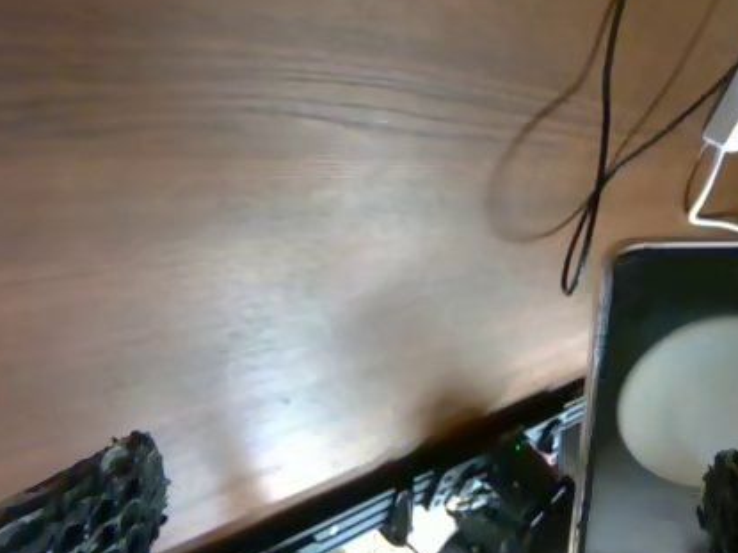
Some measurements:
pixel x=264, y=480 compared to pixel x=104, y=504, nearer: Pixel x=104, y=504.
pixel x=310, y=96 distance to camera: 26 centimeters.
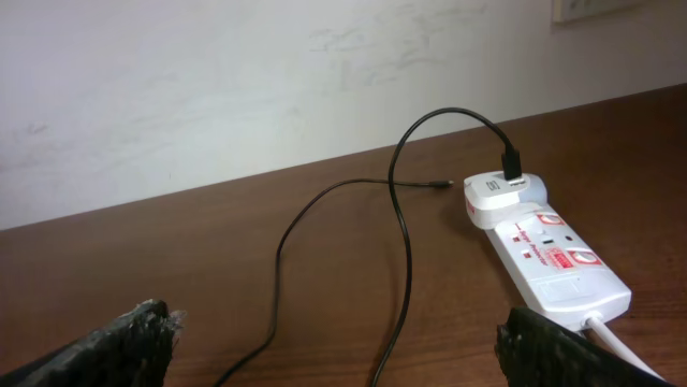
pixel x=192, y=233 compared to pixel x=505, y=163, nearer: Pixel x=505, y=163.
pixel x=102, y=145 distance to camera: 62 centimeters.
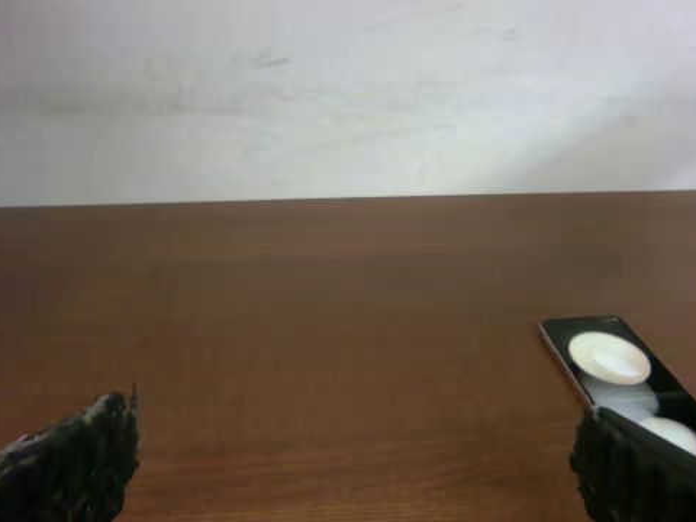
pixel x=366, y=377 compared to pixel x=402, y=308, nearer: Pixel x=366, y=377.
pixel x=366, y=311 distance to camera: 41 centimeters.
